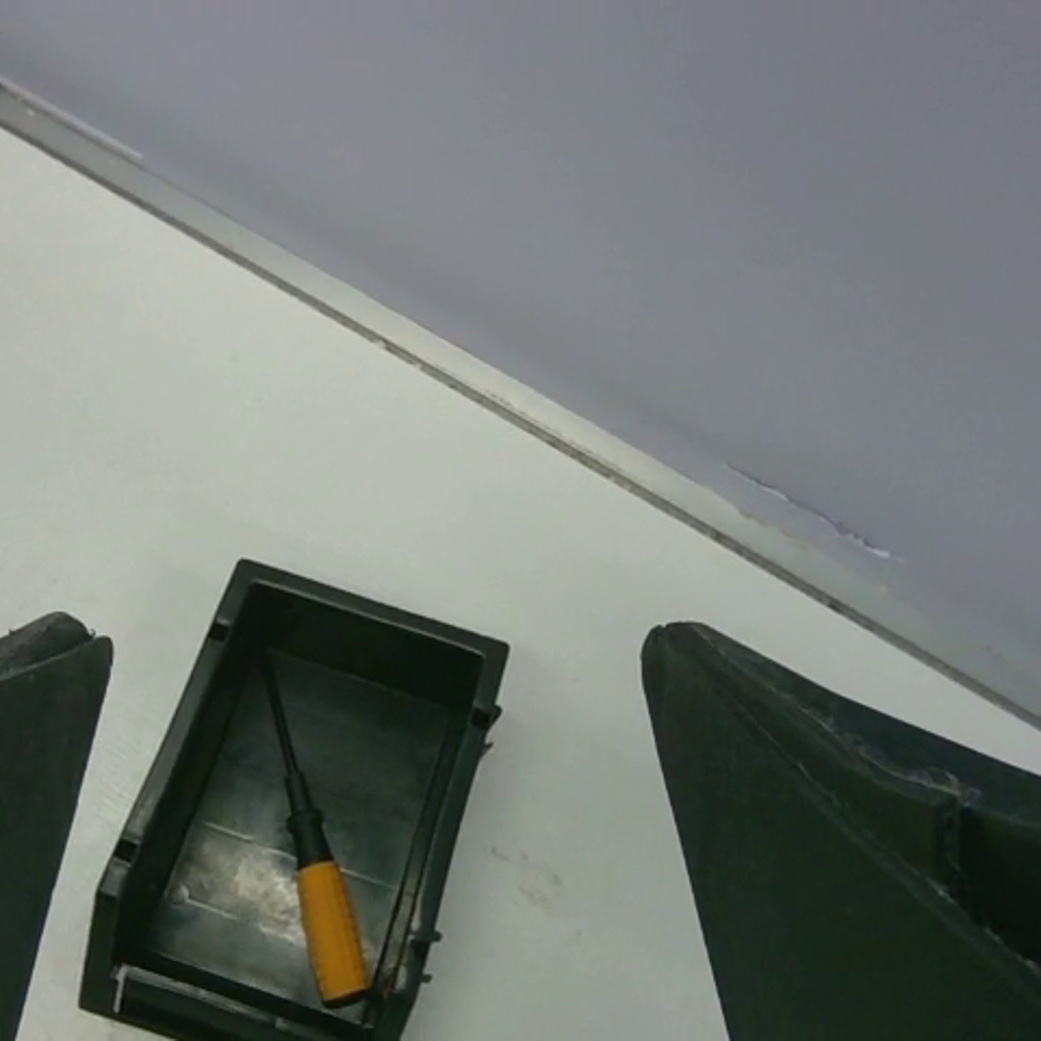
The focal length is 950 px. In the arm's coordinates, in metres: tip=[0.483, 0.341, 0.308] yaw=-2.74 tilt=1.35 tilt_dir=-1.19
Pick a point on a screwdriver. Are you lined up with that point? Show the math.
Screwdriver: at (330, 922)
Going straight down, the gripper lands at: (322, 866)
Error right in the image ≈ 0.004 m
Error up in the image ≈ -0.021 m
Image right, in the arm's axes = (cos(yaw), sin(yaw)) = (cos(-2.74), sin(-2.74)) = (-0.920, -0.391)
Image up, in the arm's axes = (-sin(yaw), cos(yaw)) = (0.391, -0.920)
Move = error right * image right + error up * image up = 0.004 * (-0.920, -0.391) + (-0.021) * (0.391, -0.920) = (-0.012, 0.018) m
Goal = tip + move = (0.483, 0.341) + (-0.012, 0.018) = (0.471, 0.359) m
Distance to move = sqrt((-0.012)^2 + 0.018^2) = 0.022 m
Lined up (within 0.02 m)? 0.022 >= 0.02, so no
